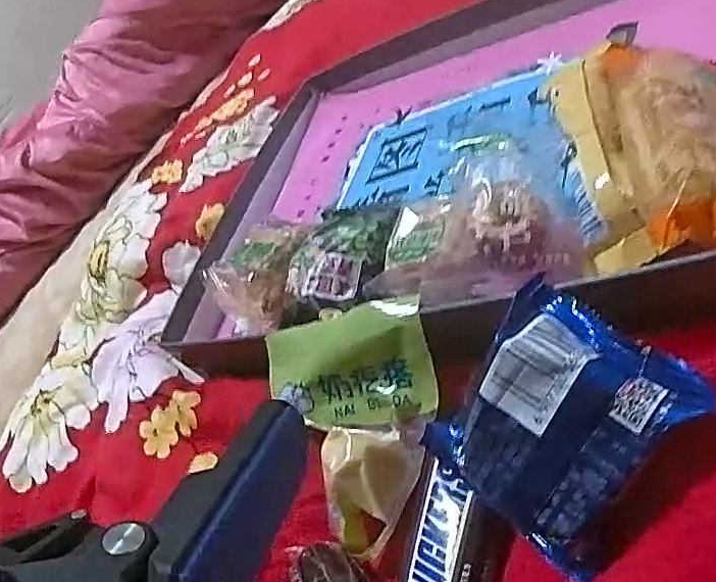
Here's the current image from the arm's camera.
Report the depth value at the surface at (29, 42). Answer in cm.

234.1 cm

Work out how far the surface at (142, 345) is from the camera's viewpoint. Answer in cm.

37.7 cm

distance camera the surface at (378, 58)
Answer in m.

0.402 m

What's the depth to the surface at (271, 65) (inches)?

24.1 in

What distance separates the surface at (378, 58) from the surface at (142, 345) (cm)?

24.1 cm

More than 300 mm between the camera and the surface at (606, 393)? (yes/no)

No

